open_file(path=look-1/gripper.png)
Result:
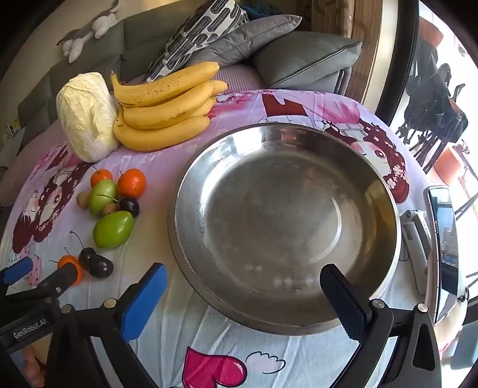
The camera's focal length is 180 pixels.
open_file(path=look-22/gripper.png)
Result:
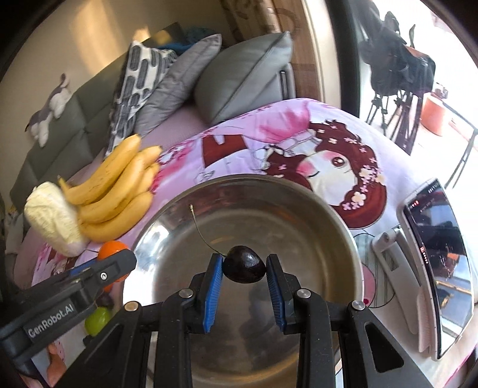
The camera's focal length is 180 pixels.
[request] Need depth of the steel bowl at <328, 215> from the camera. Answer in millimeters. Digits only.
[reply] 148
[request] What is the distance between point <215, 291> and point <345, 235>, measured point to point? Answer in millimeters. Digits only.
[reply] 110
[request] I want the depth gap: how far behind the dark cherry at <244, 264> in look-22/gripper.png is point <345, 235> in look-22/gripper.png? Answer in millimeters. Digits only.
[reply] 20
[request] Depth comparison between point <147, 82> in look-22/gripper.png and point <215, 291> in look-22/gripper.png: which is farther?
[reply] point <147, 82> in look-22/gripper.png
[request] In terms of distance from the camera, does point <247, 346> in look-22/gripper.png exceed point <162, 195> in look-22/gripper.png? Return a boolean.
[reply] False
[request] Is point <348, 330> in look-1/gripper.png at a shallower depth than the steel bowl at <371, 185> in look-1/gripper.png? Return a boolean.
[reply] True
